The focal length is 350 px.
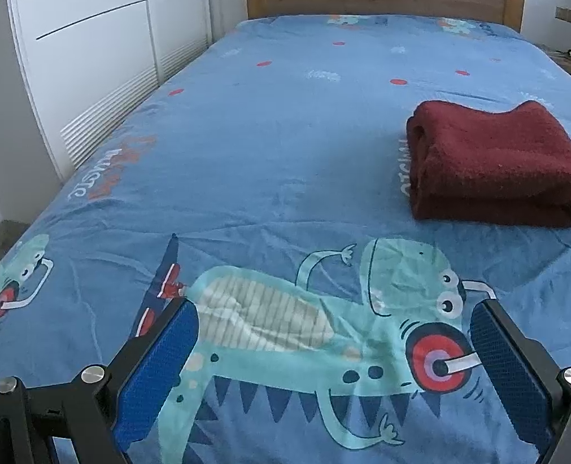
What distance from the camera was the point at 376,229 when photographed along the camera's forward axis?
0.273 m

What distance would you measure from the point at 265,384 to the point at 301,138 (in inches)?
11.55

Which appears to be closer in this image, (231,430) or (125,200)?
(231,430)

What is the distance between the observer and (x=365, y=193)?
307 millimetres

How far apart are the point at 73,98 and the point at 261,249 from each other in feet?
3.360

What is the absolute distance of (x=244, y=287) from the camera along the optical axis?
0.248 metres

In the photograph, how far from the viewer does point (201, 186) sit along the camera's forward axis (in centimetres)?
34.5

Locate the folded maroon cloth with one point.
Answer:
(499, 164)

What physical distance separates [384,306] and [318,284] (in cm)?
4.9

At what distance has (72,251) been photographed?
0.295 m

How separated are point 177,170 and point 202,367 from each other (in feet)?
0.786

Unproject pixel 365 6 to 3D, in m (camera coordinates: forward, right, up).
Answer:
(1.519, 0.392, 1.194)

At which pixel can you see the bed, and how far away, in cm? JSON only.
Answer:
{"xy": [273, 139], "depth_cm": 40.9}

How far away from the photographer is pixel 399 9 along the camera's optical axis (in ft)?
4.834

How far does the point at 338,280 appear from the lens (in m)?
0.243

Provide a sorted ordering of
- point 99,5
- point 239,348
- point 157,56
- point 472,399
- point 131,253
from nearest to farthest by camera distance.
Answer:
1. point 472,399
2. point 239,348
3. point 131,253
4. point 99,5
5. point 157,56

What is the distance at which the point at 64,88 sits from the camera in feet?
2.850

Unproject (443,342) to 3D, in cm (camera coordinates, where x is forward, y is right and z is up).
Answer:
(19.6, 9.7, -7.2)

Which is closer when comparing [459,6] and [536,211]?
[536,211]
